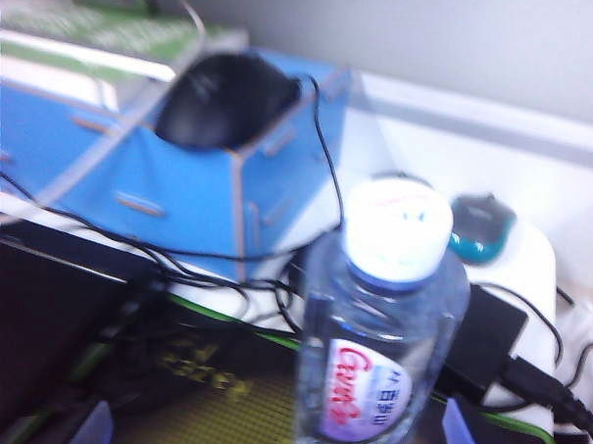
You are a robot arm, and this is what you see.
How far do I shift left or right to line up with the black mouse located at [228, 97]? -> Left by 55 millimetres.
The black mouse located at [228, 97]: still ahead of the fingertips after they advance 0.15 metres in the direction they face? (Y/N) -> Y.
